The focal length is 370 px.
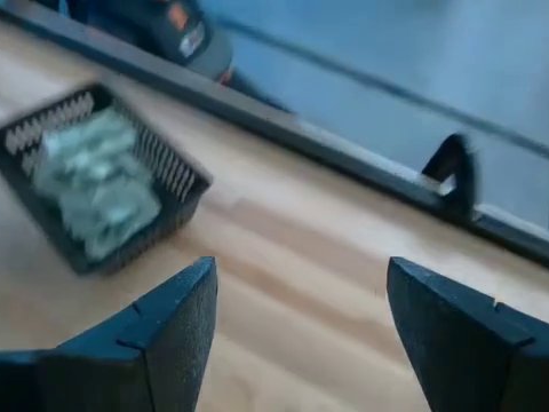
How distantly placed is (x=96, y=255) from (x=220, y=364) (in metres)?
0.13

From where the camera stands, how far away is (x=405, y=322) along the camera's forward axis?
9.4 cm

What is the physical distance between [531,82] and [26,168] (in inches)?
95.28

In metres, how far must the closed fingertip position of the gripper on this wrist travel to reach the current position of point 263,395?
0.19

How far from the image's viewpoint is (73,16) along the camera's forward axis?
101.1cm

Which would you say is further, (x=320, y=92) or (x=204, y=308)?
(x=320, y=92)

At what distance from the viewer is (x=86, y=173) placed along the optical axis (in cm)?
30.5

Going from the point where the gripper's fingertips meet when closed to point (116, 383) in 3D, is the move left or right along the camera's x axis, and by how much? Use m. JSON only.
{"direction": "left", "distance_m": 0.032}

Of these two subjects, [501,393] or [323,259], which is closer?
[501,393]

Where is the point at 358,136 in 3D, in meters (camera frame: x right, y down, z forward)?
(0.369, -0.304, 1.637)

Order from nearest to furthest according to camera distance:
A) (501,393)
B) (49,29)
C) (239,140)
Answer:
(501,393) → (239,140) → (49,29)

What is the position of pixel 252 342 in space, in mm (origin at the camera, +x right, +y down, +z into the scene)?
(-17, 101, 275)

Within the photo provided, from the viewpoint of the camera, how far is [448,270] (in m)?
0.33

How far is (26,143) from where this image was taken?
0.31 metres

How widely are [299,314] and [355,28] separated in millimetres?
2169

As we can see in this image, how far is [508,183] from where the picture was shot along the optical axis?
1.59 meters

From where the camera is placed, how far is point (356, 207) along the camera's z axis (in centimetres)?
35.0

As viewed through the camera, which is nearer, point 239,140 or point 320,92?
point 239,140

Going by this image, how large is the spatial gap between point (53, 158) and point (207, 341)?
0.943 ft

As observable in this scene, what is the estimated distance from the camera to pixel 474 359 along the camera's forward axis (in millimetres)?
68

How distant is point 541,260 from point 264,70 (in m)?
1.67

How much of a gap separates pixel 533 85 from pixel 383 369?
2305mm

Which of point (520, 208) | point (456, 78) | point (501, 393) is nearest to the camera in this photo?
point (501, 393)

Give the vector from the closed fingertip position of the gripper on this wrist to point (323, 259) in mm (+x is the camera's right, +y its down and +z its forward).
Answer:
(31, 27, 209)

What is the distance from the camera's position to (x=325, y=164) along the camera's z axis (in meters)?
0.37

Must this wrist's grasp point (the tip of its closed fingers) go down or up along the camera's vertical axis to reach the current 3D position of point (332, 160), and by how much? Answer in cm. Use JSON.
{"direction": "up", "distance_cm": 6.2}

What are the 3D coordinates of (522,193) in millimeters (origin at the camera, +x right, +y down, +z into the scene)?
(1048, -51, 1567)
